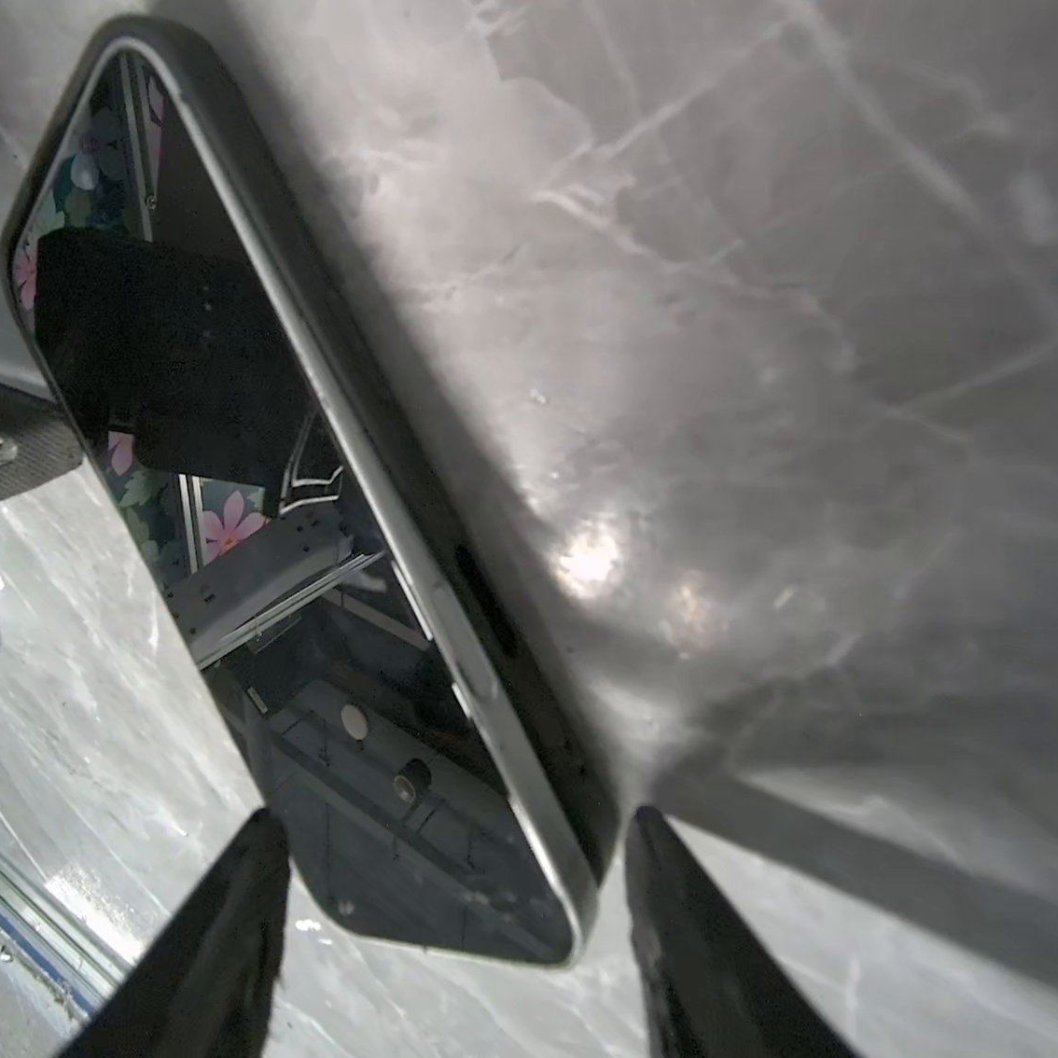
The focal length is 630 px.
<question>Please tell me how long the phone located at <372, 680> is. Measure in cm. Just the number.</question>
<answer>15.4</answer>
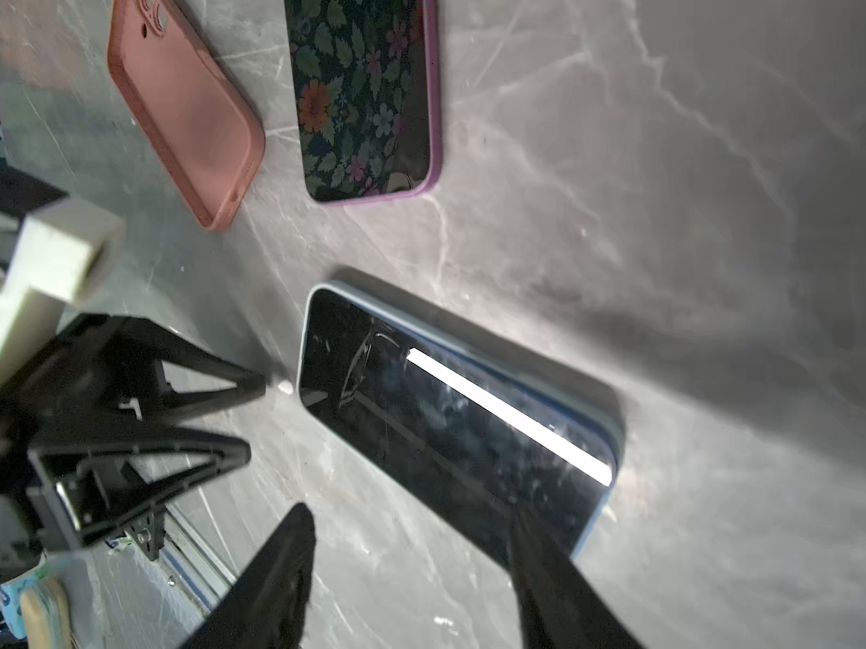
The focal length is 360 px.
<question>Please tell me how long the black glossy phone located at <477, 426> is. Measure in cm. Just the number.</question>
<answer>14.6</answer>
